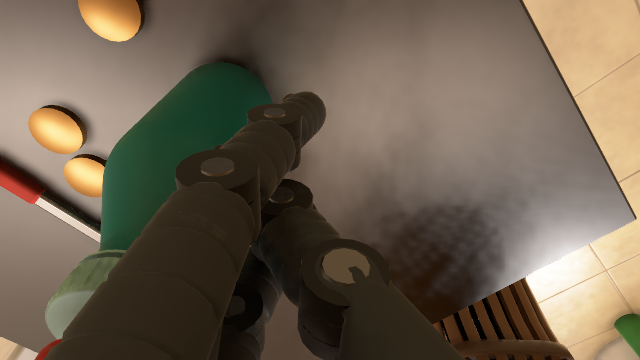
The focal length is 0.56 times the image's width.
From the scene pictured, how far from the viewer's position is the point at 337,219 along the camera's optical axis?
349mm

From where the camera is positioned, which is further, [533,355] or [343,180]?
[533,355]

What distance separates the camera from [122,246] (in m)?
0.129

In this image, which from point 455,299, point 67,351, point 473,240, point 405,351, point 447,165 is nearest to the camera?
point 67,351

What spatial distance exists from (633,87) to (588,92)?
0.441 ft

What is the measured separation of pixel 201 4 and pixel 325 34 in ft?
0.287

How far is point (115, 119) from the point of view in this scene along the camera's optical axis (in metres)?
0.291

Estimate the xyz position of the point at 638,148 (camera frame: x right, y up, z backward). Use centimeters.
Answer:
(107.1, 10.6, -121.8)

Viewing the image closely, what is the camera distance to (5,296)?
0.395 meters

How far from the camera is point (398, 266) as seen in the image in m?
0.384

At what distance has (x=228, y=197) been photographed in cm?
7.0

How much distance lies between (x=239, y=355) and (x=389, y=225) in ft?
0.908

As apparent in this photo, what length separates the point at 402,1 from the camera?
0.821 ft

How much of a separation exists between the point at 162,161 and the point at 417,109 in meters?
0.206

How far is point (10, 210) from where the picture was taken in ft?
1.099

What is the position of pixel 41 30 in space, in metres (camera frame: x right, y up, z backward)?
(-0.196, 0.105, -0.255)

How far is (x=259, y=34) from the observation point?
0.851 feet

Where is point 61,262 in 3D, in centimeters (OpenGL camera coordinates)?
(-26.4, -8.4, -37.0)

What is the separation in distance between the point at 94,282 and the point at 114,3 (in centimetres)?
20.7

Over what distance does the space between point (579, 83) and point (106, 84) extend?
1272 mm

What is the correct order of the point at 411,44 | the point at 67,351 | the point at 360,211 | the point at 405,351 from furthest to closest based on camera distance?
the point at 360,211 → the point at 411,44 → the point at 405,351 → the point at 67,351

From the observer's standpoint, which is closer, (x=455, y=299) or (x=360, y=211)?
(x=360, y=211)

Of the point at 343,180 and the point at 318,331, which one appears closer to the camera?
the point at 318,331
